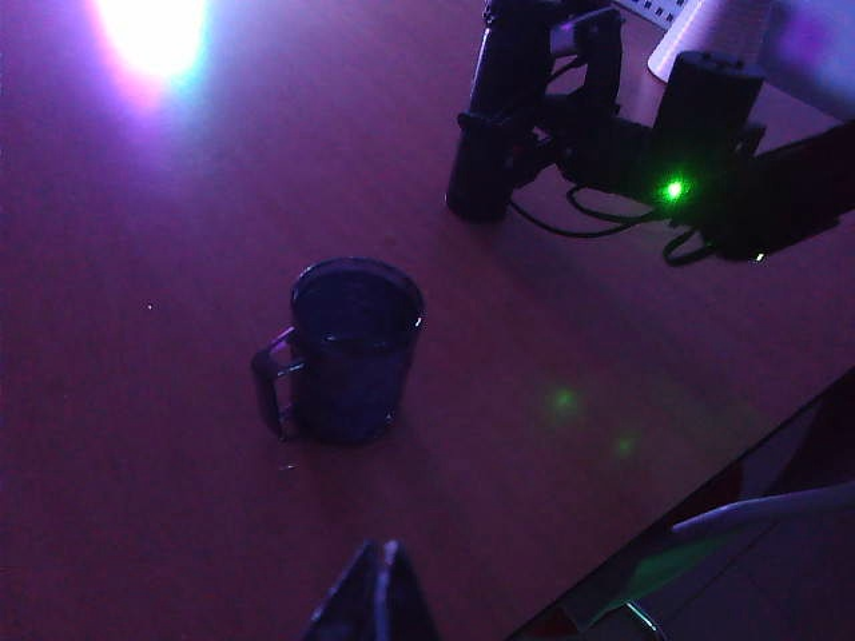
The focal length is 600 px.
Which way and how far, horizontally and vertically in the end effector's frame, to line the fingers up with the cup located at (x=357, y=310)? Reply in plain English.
It's 4.5 centimetres to the left and 9.9 centimetres down in the gripper's frame.
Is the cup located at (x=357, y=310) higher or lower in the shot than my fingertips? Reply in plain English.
The cup located at (x=357, y=310) is higher in the shot.
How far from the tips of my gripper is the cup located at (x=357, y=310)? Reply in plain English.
Something like 29.2 centimetres.
